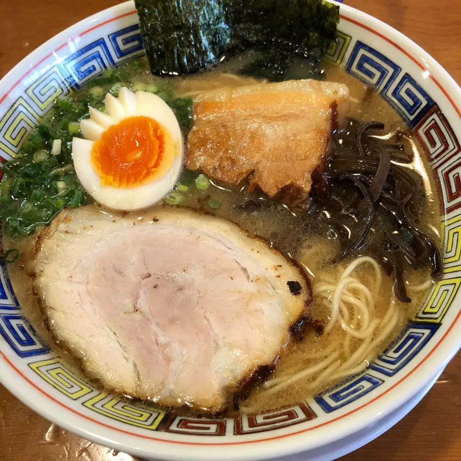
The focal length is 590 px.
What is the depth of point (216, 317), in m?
0.225
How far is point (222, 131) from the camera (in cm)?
25.8
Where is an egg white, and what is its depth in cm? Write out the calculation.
Pixel: (113, 118)
Edge pixels: (116, 208), (137, 91)
Apparent size = √((137 - 116)² + (208 - 91)²) = 119 px
Real size ≈ 5.1 cm
Depth = focal length · real size / apparent size = 590 · 5.1 / 119 = 25.3 cm
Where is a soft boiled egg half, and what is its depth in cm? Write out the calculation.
Pixel: (128, 151)
Edge pixels: (110, 207), (148, 93)
Apparent size = √((148 - 110)² + (207 - 93)²) = 120 px
Real size ≈ 5.1 cm
Depth = focal length · real size / apparent size = 590 · 5.1 / 120 = 25.1 cm
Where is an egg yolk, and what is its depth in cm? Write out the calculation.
Pixel: (132, 152)
Edge pixels: (96, 168), (171, 136)
Apparent size = √((171 - 96)² + (168 - 136)²) = 82 px
Real size ≈ 3.4 cm
Depth = focal length · real size / apparent size = 590 · 3.4 / 82 = 24.5 cm
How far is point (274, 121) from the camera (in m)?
0.255
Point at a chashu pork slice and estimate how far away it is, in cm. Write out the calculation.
Pixel: (166, 301)
Edge pixels: (30, 269), (287, 328)
Apparent size = √((287 - 30)² + (328 - 269)²) = 264 px
Real size ≈ 10.2 cm
Depth = focal length · real size / apparent size = 590 · 10.2 / 264 = 22.8 cm
